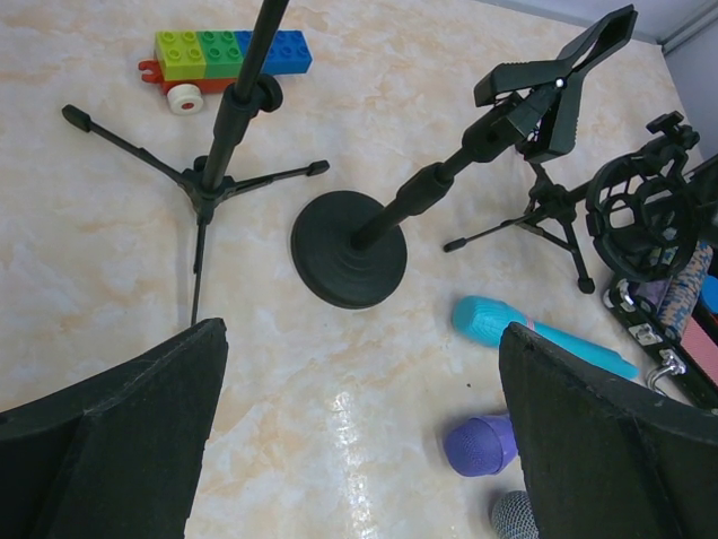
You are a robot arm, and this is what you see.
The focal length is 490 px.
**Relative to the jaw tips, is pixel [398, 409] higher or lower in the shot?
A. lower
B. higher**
A

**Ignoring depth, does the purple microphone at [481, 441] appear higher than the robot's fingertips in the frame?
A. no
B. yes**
A

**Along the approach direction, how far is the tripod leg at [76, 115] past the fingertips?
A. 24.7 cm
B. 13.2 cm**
A

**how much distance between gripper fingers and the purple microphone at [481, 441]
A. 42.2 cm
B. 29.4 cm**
B

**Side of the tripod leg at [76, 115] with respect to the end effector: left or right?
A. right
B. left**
B

